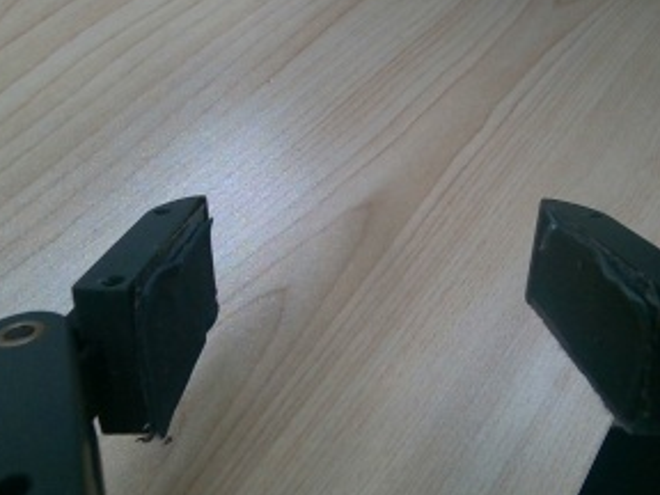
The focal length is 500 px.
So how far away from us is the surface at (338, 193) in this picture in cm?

Roughly 16 centimetres.

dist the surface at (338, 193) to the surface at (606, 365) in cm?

Estimated: 10 centimetres.

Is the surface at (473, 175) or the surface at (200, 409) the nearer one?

The closer one is the surface at (200, 409).

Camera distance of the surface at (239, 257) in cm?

Roughly 15 centimetres.

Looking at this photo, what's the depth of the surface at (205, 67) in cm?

Somewhere near 17 centimetres.

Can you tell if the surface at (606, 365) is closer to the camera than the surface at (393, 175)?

Yes.

